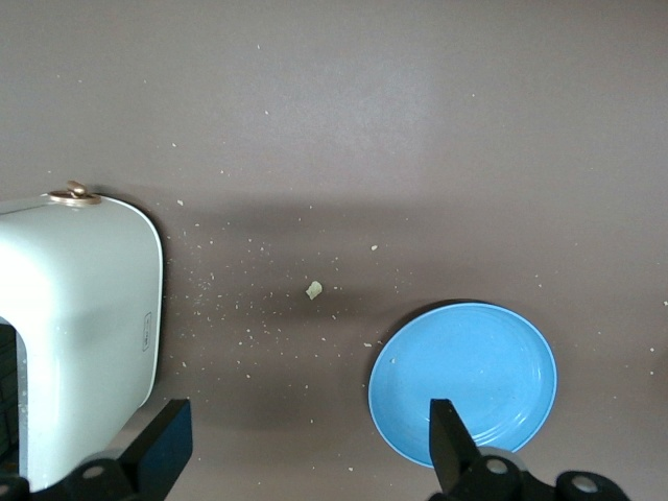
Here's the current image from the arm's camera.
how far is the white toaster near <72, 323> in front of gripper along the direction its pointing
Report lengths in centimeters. 10.2
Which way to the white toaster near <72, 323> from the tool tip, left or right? left
